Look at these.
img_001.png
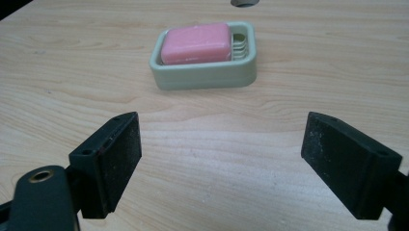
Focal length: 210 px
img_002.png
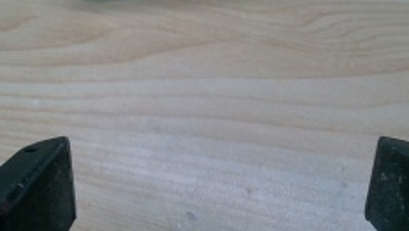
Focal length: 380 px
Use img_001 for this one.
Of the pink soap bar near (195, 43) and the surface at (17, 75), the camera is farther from the surface at (17, 75).
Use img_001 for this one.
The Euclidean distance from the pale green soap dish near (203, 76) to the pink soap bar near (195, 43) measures 3.8 centimetres.
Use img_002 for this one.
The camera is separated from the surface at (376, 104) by 15.4 centimetres.
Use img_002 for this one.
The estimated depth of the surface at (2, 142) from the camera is 16.2 centimetres.
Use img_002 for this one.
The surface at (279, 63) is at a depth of 17.1 centimetres.
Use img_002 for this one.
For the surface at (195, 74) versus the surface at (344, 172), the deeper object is the surface at (195, 74).
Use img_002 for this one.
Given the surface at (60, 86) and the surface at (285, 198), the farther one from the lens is the surface at (60, 86).
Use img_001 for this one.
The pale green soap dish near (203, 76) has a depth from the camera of 23.3 centimetres.
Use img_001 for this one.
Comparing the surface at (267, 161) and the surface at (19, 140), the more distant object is the surface at (19, 140).
